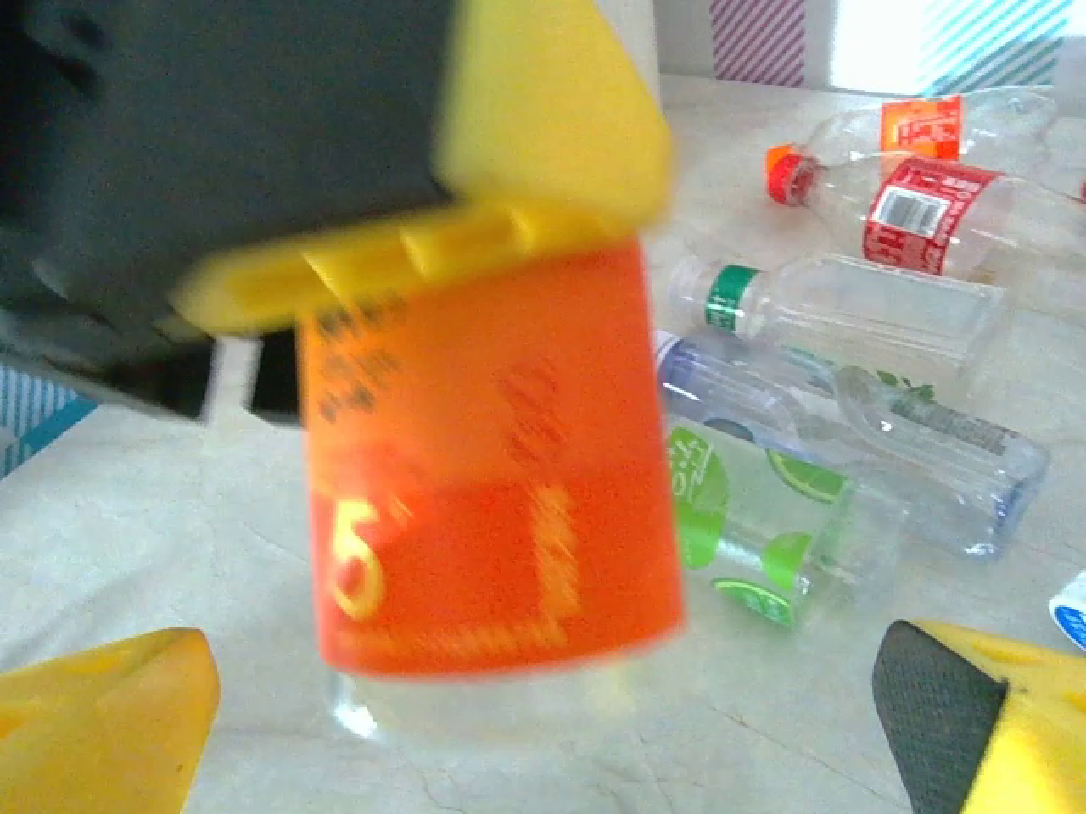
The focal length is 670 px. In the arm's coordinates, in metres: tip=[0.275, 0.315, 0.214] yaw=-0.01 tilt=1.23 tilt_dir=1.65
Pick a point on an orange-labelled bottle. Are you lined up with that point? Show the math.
Orange-labelled bottle: pixel (492, 492)
Going straight down, the gripper lands at: (545, 660)
Error right in the picture ≈ 0.000 m
Error up in the picture ≈ 0.010 m
Picture right, in the arm's axes = (cos(yaw), sin(yaw)) = (cos(-0.01), sin(-0.01)) = (1.000, -0.010)
Picture up, in the arm's axes = (-sin(yaw), cos(yaw)) = (0.010, 1.000)
Move = error right * picture right + error up * picture up = 0.000 * (1.000, -0.010) + 0.010 * (0.010, 1.000) = (0.000, 0.010) m
New position = tip + move = (0.275, 0.315) + (0.000, 0.010) = (0.275, 0.325) m
Length of the move = sqrt(0.000^2 + 0.010^2) = 0.010 m
Lined up (within 0.02 m)? 0.010 < 0.02, so yes
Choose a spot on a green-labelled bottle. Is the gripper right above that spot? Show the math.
Green-labelled bottle: pixel (747, 528)
Going straight down, the gripper lands at: (545, 660)
Error right in the picture ≈ 0.042 m
Error up in the picture ≈ 0.101 m
Picture right, in the arm's axes = (cos(yaw), sin(yaw)) = (cos(-0.01), sin(-0.01)) = (1.000, -0.010)
Picture up, in the arm's axes = (-sin(yaw), cos(yaw)) = (0.010, 1.000)
Move = error right * picture right + error up * picture up = 0.042 * (1.000, -0.010) + 0.101 * (0.010, 1.000) = (0.043, 0.101) m
New position = tip + move = (0.275, 0.315) + (0.043, 0.101) = (0.318, 0.416) m
Length of the move = sqrt(0.043^2 + 0.101^2) = 0.110 m
Lined up (within 0.02 m)? 0.110 >= 0.02, so no
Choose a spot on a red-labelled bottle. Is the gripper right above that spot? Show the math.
Red-labelled bottle: pixel (925, 212)
Going straight down, the gripper lands at: (545, 660)
Error right in the picture ≈ 0.168 m
Error up in the picture ≈ 0.268 m
Picture right, in the arm's axes = (cos(yaw), sin(yaw)) = (cos(-0.01), sin(-0.01)) = (1.000, -0.010)
Picture up, in the arm's axes = (-sin(yaw), cos(yaw)) = (0.010, 1.000)
Move = error right * picture right + error up * picture up = 0.168 * (1.000, -0.010) + 0.268 * (0.010, 1.000) = (0.171, 0.266) m
New position = tip + move = (0.275, 0.315) + (0.171, 0.266) = (0.446, 0.581) m
Length of the move = sqrt(0.171^2 + 0.266^2) = 0.316 m
Lined up (within 0.02 m)? 0.316 >= 0.02, so no
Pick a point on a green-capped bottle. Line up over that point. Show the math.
Green-capped bottle: pixel (832, 306)
Going straight down, the gripper lands at: (545, 660)
Error right in the picture ≈ 0.108 m
Error up in the picture ≈ 0.217 m
Picture right, in the arm's axes = (cos(yaw), sin(yaw)) = (cos(-0.01), sin(-0.01)) = (1.000, -0.010)
Picture up, in the arm's axes = (-sin(yaw), cos(yaw)) = (0.010, 1.000)
Move = error right * picture right + error up * picture up = 0.108 * (1.000, -0.010) + 0.217 * (0.010, 1.000) = (0.110, 0.216) m
New position = tip + move = (0.275, 0.315) + (0.110, 0.216) = (0.385, 0.531) m
Length of the move = sqrt(0.110^2 + 0.216^2) = 0.242 m
Lined up already (within 0.02 m)? 0.242 >= 0.02, so no
